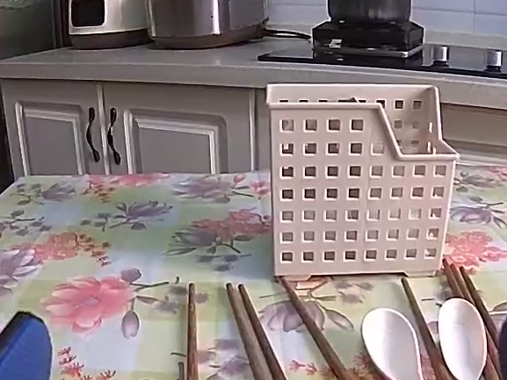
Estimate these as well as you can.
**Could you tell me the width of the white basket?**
143 millimeters

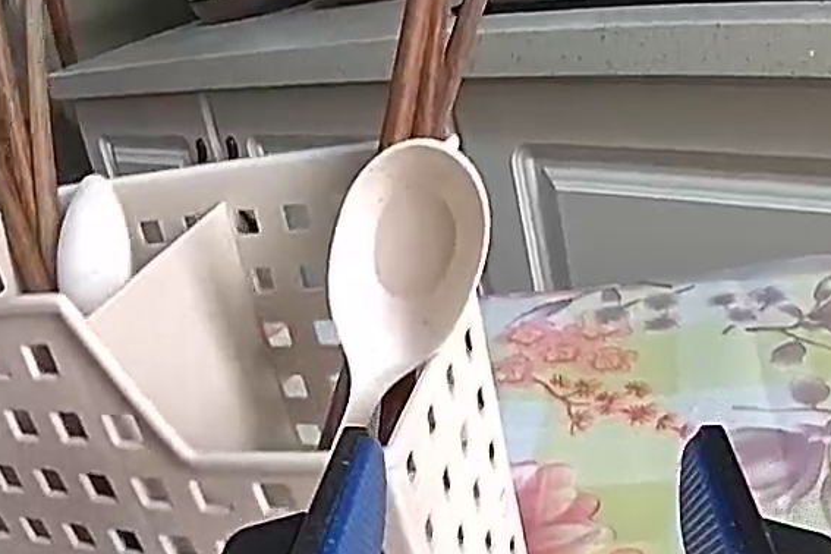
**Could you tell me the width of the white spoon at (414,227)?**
33 millimeters

